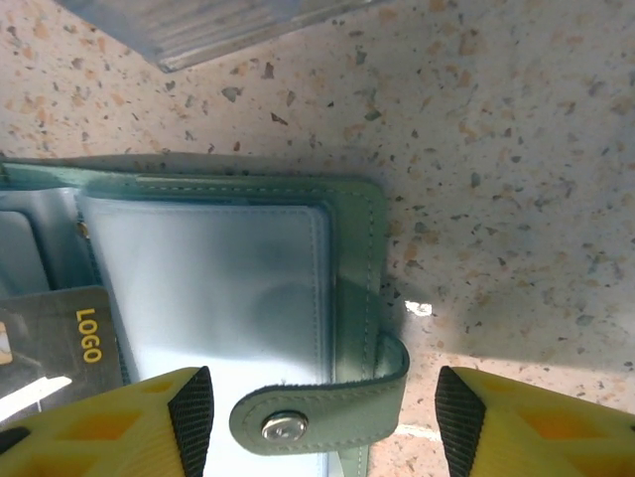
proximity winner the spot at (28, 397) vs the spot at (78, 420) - The spot at (78, 420)
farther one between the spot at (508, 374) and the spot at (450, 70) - The spot at (508, 374)
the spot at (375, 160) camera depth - 8.7 centimeters
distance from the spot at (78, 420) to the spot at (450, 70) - 9.5 centimeters
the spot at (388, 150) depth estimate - 8.5 centimeters
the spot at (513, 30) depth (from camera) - 7.2 centimeters
